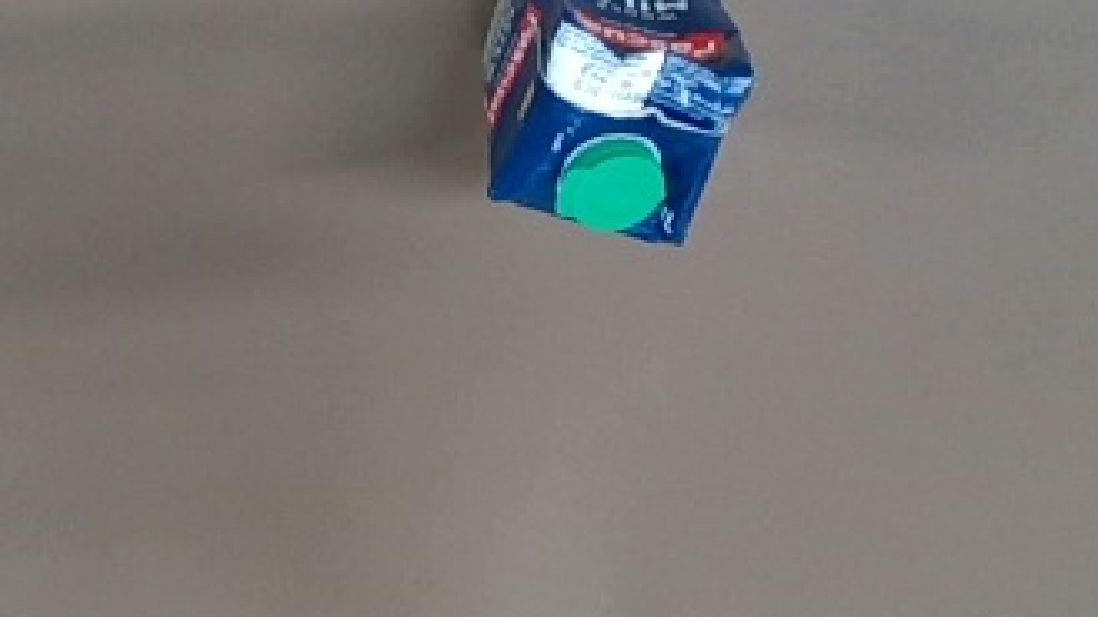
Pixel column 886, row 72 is 0.0 cm above the table.
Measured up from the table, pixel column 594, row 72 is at 20.0 cm.
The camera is 58.6 cm above the table.
